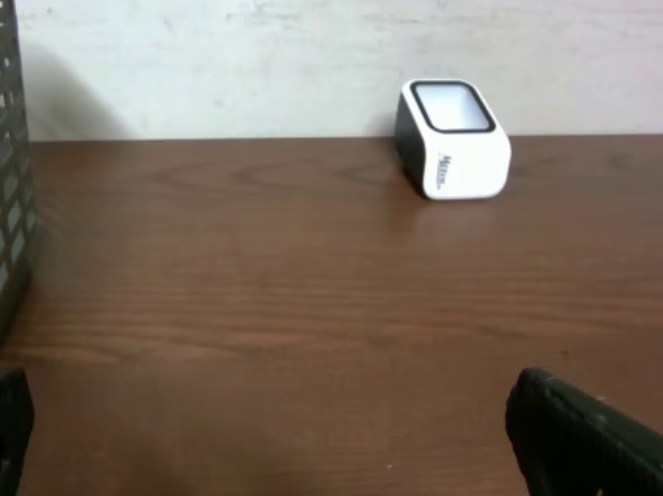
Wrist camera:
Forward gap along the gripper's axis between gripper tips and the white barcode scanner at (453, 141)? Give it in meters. About 0.384 m along the axis.
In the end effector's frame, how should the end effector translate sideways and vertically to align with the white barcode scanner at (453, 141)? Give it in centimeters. Move 17.5 cm right and 6.9 cm down.
